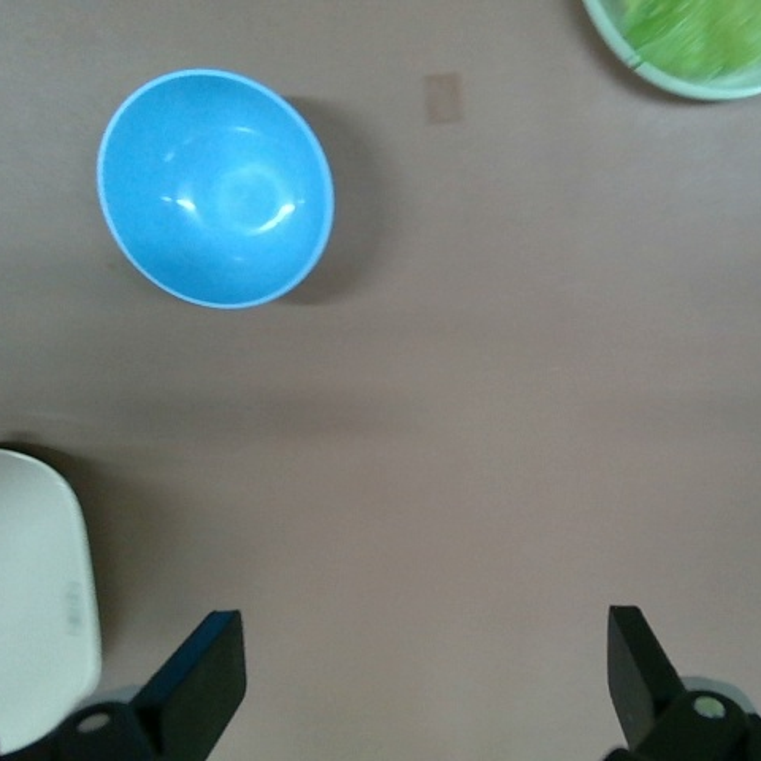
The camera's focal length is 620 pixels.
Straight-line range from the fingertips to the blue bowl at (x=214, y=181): 13.5 in.
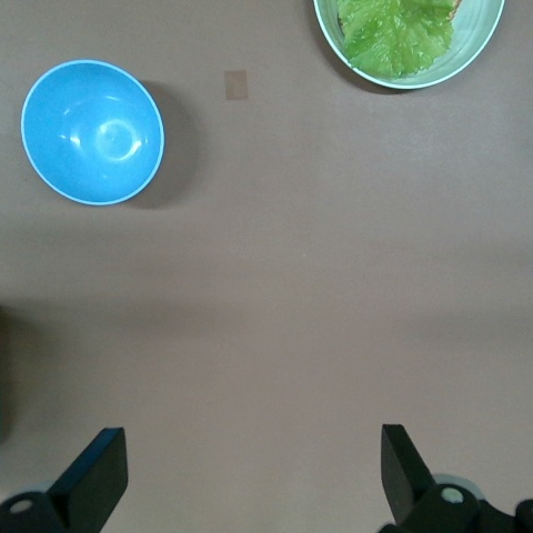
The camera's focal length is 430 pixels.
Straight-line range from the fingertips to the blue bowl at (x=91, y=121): 16.1 in.
